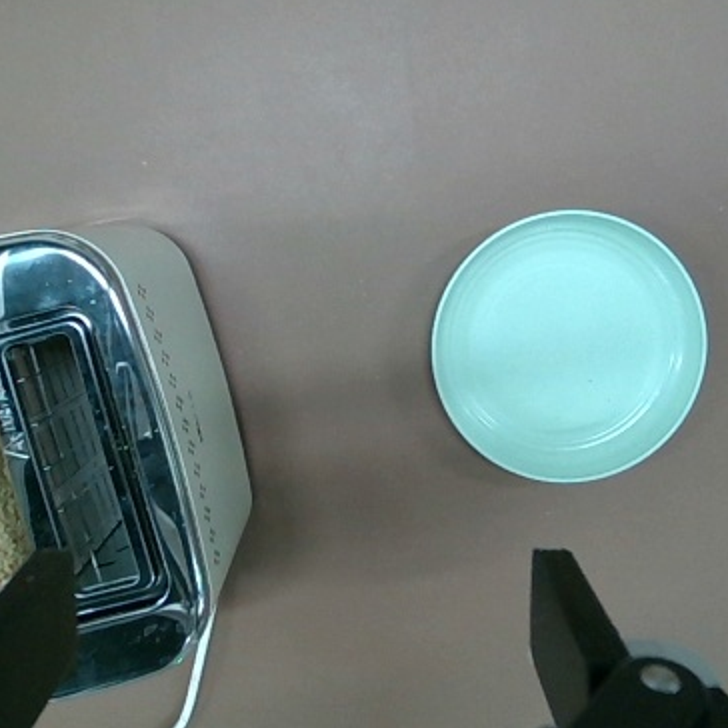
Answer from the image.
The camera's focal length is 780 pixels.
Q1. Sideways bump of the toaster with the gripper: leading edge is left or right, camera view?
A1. left

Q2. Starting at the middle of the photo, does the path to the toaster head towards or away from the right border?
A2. away from

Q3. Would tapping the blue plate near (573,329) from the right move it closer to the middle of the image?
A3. yes

